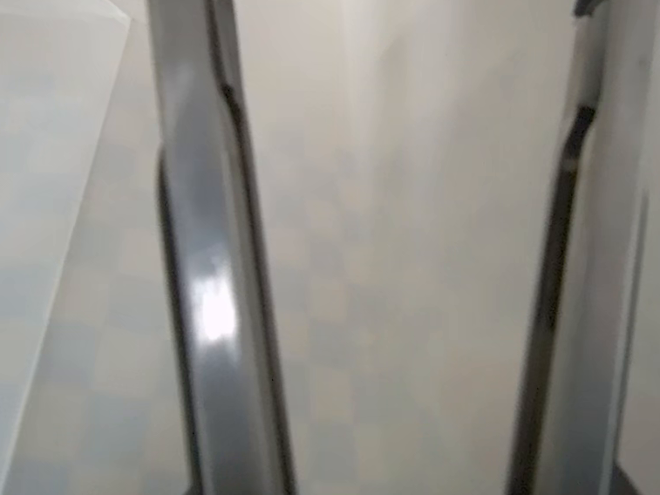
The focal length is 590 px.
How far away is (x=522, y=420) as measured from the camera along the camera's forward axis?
0.080 metres

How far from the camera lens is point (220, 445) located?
0.070m

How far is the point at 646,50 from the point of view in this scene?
0.069 m

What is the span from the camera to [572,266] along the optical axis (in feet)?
0.235

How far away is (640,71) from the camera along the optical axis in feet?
0.227

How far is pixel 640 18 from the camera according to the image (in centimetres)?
6.9

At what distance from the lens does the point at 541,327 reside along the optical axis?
0.252 feet
